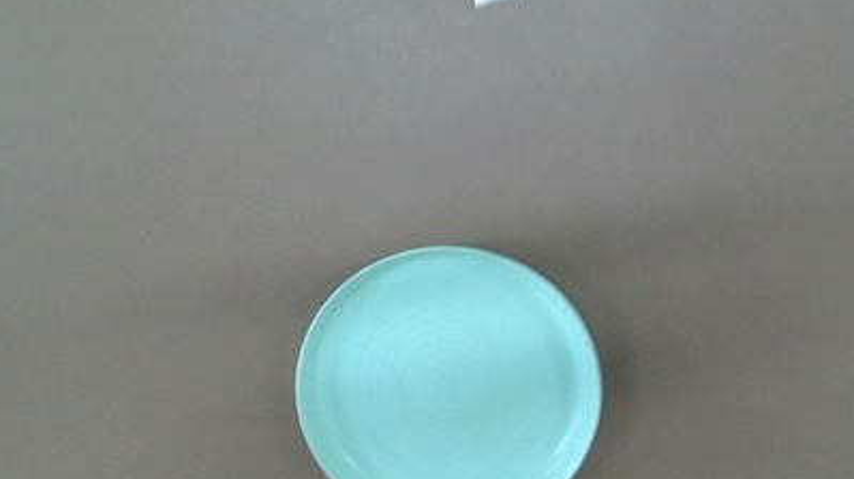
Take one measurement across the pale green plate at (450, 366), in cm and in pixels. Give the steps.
Real size ~ 18.7 cm
Edge pixels: (296, 390), (600, 390)
Size in the image = 600 - 296 = 304 px
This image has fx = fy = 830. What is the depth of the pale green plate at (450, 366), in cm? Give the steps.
Depth = focal length * real size / size in the image = 830 * 18.7 / 304 = 51.1 cm
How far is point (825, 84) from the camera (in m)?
0.471
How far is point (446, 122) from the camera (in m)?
0.482
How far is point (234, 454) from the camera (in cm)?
53.8
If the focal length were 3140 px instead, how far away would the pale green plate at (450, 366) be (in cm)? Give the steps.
Depth = focal length * real size / size in the image = 3140 * 18.7 / 304 = 193.2 cm
